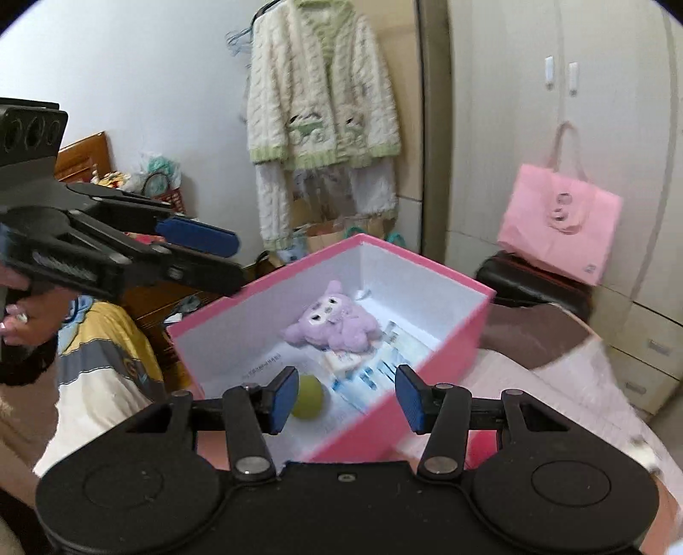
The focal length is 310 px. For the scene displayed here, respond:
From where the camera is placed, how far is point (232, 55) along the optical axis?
1099 millimetres

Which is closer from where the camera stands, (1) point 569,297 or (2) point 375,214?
(1) point 569,297

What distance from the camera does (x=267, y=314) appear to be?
380 millimetres

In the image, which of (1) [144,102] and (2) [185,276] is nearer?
(2) [185,276]

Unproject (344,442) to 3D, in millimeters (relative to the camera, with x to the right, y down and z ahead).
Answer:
(-1, 99, 210)

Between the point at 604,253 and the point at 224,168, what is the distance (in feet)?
5.212

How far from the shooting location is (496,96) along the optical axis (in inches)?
28.44

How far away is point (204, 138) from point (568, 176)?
1.487 meters

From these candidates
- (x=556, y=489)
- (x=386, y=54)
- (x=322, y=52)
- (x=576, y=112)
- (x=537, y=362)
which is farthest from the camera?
(x=386, y=54)

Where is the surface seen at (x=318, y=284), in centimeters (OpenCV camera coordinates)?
(-3.6, -2.3, 42.3)

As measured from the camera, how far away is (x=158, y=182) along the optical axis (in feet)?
3.747

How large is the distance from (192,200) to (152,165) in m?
0.307

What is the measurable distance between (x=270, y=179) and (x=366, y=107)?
1.447ft

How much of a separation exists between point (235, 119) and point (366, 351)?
145.7cm

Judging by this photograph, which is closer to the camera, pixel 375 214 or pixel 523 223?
pixel 523 223

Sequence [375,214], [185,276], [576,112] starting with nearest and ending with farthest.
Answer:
[185,276], [576,112], [375,214]

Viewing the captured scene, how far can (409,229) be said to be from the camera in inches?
53.69

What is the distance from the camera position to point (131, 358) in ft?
2.818

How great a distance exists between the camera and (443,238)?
115.3cm

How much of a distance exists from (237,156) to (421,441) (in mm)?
1551

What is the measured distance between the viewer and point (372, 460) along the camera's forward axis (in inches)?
10.87

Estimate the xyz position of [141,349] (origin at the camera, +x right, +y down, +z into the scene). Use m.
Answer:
(-0.740, 0.170, 0.974)

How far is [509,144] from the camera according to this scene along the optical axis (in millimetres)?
776
